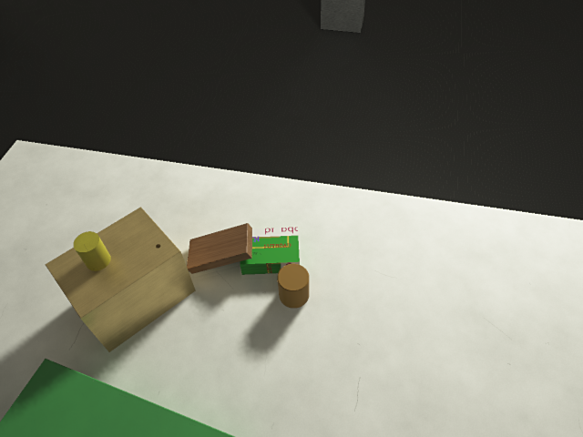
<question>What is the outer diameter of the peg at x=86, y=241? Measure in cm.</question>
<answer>2.3</answer>
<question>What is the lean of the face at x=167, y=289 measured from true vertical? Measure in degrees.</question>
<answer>0</answer>
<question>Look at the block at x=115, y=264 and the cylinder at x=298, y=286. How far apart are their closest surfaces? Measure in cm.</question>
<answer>9.2</answer>
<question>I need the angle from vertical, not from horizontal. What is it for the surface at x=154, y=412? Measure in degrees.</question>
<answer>90</answer>
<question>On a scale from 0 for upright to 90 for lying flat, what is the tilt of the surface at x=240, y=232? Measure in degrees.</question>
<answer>69</answer>
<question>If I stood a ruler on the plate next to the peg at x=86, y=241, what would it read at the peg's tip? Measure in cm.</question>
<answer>3.2</answer>
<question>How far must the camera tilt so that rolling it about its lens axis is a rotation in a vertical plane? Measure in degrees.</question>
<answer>52</answer>
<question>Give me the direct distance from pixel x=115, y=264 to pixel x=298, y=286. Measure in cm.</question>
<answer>17.9</answer>
